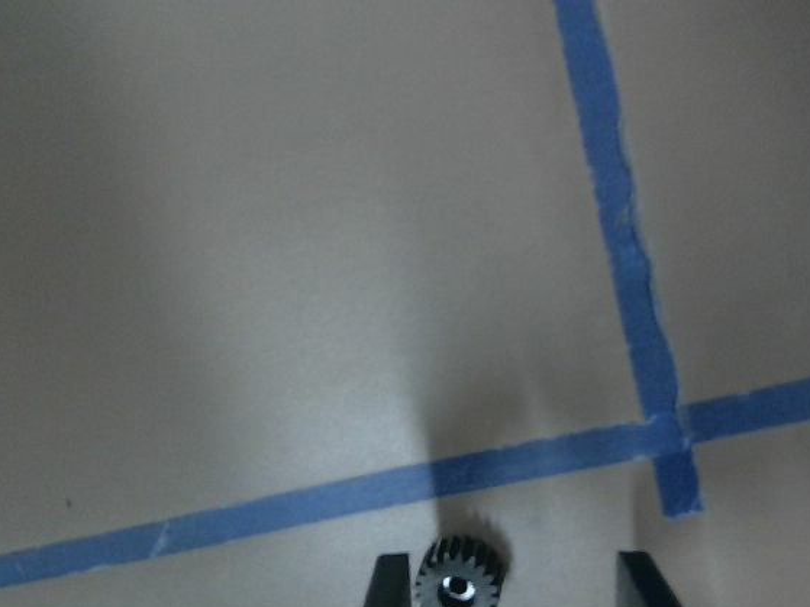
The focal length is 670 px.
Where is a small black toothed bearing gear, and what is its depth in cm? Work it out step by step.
Position in the image: (461, 575)
Endpoints: (420, 570), (499, 593)
Span in pixels = √((499 - 420)² + (593 - 570)²) = 82 px
Physical span ≈ 2.1 cm
Distance = focal length · physical span / span in pixels = 670 · 2.1 / 82 = 17.2 cm
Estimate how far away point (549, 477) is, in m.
0.17
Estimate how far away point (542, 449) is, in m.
0.17
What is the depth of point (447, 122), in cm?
16.0
